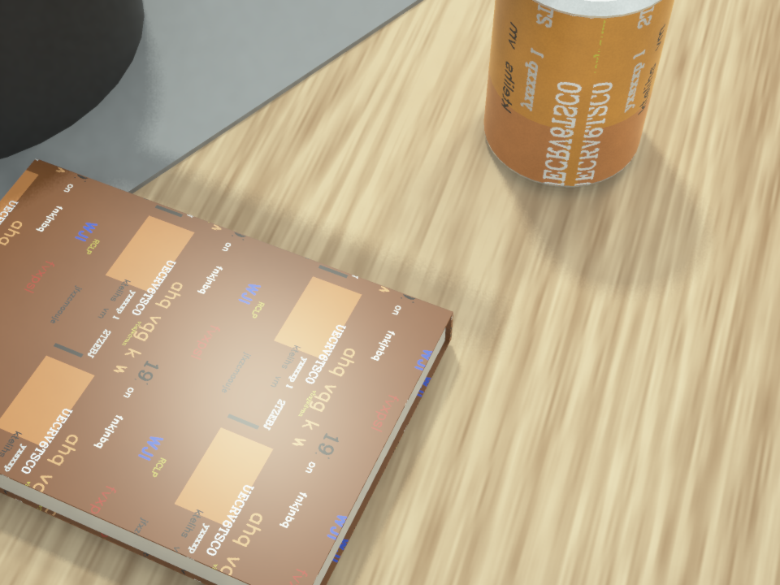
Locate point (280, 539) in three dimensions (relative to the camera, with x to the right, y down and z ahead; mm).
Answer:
(-39, 88, 440)

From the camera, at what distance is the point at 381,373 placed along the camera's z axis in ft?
1.579

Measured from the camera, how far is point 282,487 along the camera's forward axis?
45.2 centimetres

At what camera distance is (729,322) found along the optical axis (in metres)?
0.525

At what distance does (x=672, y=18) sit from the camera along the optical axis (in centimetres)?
63.6

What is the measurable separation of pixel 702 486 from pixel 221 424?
188mm

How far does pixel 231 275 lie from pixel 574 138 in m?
0.160

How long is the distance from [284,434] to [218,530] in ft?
0.148

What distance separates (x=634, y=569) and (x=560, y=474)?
0.153ft

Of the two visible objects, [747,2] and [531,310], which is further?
[747,2]

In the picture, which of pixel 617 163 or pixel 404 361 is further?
pixel 617 163

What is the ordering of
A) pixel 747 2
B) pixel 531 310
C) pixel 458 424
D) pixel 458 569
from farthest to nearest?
pixel 747 2 → pixel 531 310 → pixel 458 424 → pixel 458 569

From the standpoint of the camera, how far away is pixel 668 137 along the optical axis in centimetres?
58.7

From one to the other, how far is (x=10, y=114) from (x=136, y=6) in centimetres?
9.1

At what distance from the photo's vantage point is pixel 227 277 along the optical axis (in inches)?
20.01

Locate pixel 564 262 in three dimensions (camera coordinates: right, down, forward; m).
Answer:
(0.077, -0.013, 0.544)

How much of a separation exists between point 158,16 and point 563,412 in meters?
0.299

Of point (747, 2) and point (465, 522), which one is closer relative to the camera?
point (465, 522)

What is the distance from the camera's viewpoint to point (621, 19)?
1.586 ft

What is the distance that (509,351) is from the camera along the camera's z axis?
1.693ft

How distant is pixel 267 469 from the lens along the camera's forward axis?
1.498 ft

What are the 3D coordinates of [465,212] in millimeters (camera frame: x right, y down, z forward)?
(35, -36, 560)

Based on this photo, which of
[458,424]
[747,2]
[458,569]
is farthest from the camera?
[747,2]
